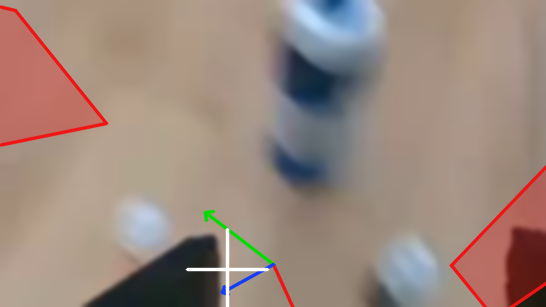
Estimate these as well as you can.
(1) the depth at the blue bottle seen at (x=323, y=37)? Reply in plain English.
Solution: Depth: 19.4 centimeters.
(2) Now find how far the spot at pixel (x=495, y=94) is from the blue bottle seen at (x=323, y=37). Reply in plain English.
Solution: Estimated: 13.5 centimeters.
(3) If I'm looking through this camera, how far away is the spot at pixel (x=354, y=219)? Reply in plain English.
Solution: Its depth is about 25.7 centimeters.
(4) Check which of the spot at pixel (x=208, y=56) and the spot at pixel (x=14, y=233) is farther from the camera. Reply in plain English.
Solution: The spot at pixel (x=208, y=56) is the farther one.
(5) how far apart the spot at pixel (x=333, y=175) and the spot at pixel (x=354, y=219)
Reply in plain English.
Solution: Close to 2.1 centimeters.
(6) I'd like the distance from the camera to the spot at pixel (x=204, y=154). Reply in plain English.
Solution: The spot at pixel (x=204, y=154) sits about 26.9 centimeters away.
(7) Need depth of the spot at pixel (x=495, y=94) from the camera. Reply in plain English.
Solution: 29.3 centimeters or so.
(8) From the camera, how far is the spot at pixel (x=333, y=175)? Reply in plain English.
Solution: I'd say 26.6 centimeters.
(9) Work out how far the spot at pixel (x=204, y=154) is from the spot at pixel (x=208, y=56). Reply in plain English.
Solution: That's roughly 5.3 centimeters.
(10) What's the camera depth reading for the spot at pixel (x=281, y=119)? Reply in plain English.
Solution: Approximately 23.7 centimeters.
